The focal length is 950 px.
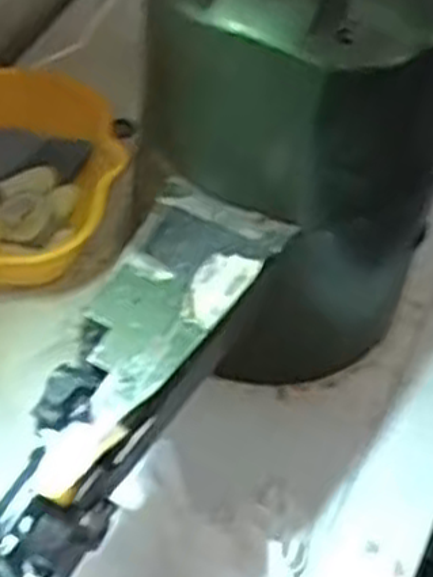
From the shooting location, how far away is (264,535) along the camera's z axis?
645mm

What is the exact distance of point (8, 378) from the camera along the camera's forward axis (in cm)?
72.3

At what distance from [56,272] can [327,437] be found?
0.786ft

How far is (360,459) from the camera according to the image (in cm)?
70.3

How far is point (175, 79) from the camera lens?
59.1cm

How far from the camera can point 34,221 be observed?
79.2 centimetres

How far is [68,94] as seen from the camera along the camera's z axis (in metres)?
0.815

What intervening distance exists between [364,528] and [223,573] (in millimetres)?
110

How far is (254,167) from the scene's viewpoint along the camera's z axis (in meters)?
0.627

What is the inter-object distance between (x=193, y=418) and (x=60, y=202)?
8.90 inches

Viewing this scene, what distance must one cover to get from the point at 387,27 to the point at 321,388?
309 mm

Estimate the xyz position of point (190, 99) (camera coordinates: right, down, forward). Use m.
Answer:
(-0.017, -0.120, 0.602)

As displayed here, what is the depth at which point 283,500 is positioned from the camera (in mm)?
677

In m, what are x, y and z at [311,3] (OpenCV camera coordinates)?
(0.050, -0.152, 0.506)

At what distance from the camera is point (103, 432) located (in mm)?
501

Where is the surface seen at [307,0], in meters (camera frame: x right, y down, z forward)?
(0.048, -0.154, 0.507)
